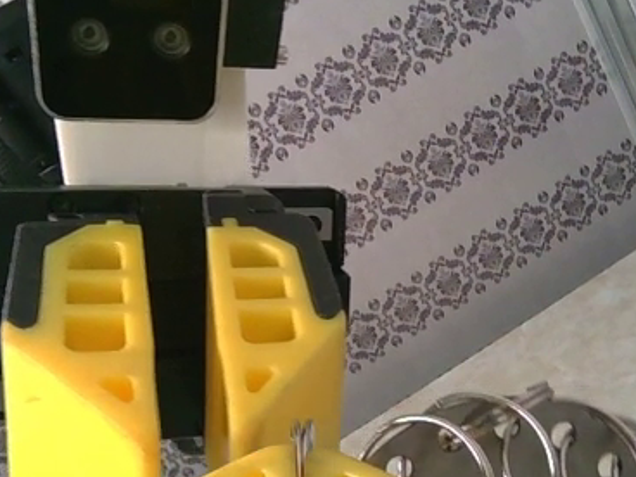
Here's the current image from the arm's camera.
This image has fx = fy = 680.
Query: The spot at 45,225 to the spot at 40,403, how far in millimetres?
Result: 48 mm
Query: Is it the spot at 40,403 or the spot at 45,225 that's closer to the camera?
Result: the spot at 40,403
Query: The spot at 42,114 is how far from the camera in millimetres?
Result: 228 mm
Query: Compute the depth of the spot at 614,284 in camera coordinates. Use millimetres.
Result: 766 mm
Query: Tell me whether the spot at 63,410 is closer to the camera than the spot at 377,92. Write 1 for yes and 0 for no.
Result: 1
